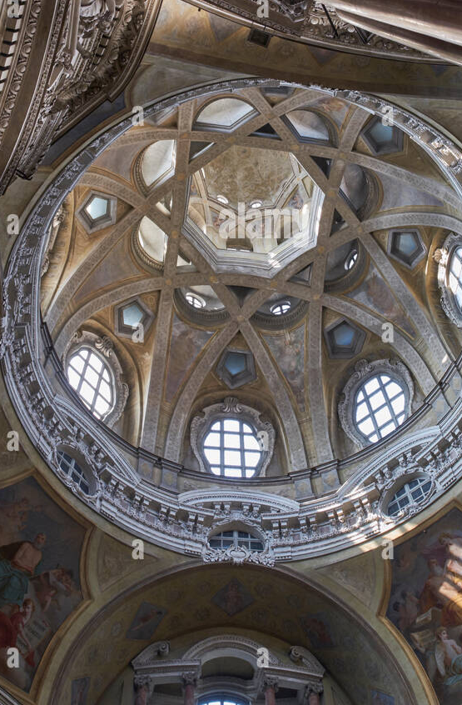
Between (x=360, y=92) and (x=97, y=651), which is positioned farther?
(x=97, y=651)

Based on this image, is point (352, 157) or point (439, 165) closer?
point (439, 165)

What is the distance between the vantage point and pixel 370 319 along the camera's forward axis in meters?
20.0

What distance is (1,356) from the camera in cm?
1363

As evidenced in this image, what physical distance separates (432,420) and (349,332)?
4.06m

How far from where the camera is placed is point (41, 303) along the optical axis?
16693 millimetres

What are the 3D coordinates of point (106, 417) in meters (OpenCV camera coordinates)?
(-2.80, 1.45, 18.70)

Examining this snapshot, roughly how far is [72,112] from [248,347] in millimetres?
10373

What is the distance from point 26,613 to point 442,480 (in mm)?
7841

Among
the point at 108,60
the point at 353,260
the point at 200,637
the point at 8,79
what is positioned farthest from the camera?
the point at 353,260

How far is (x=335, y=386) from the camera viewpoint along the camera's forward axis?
2042 centimetres

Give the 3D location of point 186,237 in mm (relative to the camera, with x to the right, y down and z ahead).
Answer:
(-1145, -2922, 20413)

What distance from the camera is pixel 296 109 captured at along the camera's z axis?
17.4 metres

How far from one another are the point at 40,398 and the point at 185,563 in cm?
430

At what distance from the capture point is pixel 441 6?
4727 millimetres

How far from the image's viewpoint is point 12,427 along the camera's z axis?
46.1ft

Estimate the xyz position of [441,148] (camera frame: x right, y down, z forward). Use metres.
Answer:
(3.52, -3.40, 13.10)

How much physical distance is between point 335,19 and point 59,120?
4.09 m

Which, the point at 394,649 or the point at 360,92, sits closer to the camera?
the point at 360,92

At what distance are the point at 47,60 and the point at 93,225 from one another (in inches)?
351

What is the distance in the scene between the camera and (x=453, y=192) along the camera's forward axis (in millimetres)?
15749

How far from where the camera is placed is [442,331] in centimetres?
1825

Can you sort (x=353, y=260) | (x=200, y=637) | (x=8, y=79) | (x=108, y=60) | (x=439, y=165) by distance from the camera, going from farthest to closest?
(x=353, y=260)
(x=200, y=637)
(x=439, y=165)
(x=108, y=60)
(x=8, y=79)
